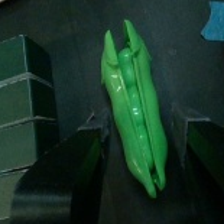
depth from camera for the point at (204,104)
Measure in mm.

153 mm

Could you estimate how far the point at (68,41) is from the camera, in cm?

17.6 cm

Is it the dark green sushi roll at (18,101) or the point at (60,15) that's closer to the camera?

the dark green sushi roll at (18,101)

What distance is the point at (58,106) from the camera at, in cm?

17.4 cm

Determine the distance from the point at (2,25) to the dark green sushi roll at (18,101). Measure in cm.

6.9 cm

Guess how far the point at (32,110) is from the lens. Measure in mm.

147 mm

